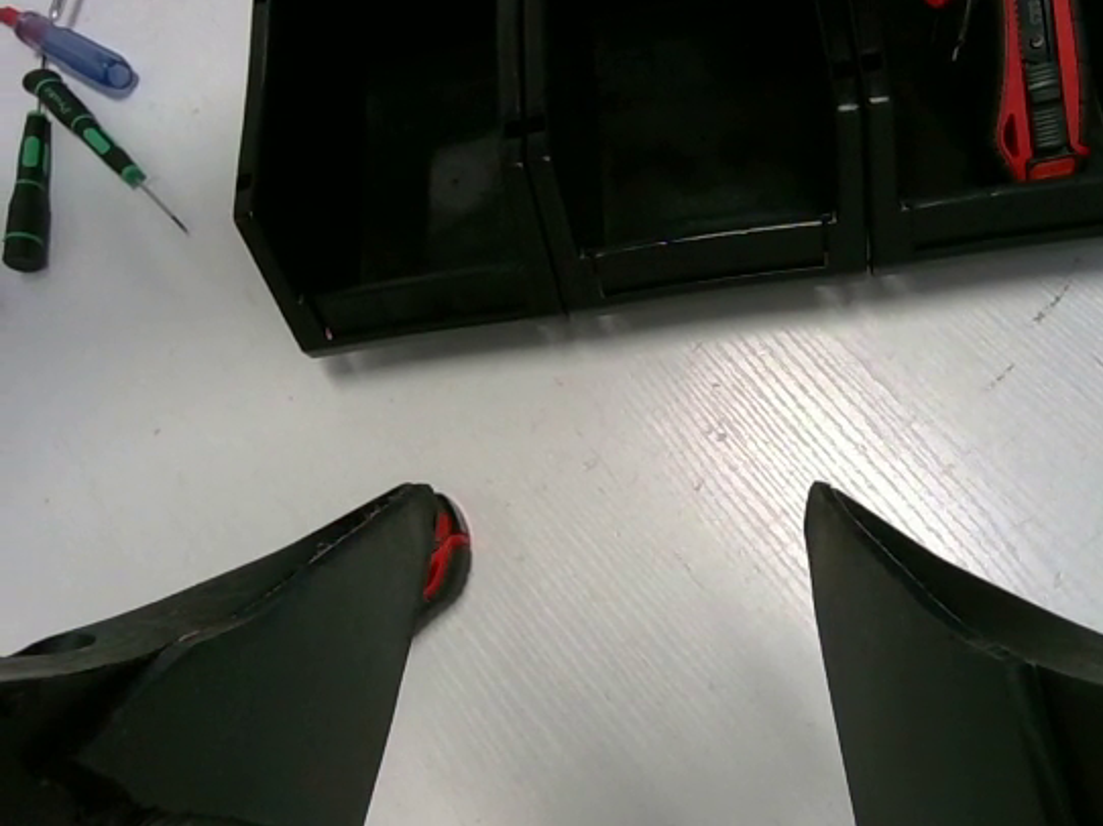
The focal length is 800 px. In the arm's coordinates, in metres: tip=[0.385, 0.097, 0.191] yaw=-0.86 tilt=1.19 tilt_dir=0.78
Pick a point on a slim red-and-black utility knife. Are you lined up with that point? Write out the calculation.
Slim red-and-black utility knife: pixel (1042, 86)
Going straight down, the gripper lands at: (712, 591)
Error right in the picture ≈ 0.136 m
Error up in the picture ≈ 0.187 m
Picture right, in the arm's axes = (cos(yaw), sin(yaw)) = (cos(-0.86), sin(-0.86)) = (0.652, -0.758)
Picture up, in the arm's axes = (-sin(yaw), cos(yaw)) = (0.758, 0.652)
Move = error right · picture right + error up · picture up = 0.136 · (0.652, -0.758) + 0.187 · (0.758, 0.652) = (0.230, 0.019) m
Goal = tip + move = (0.385, 0.097) + (0.230, 0.019) = (0.615, 0.116) m
Length of the move = √(0.230² + 0.019²) = 0.231 m
Lined up (within 0.02 m)? 0.231 ≥ 0.02, so no
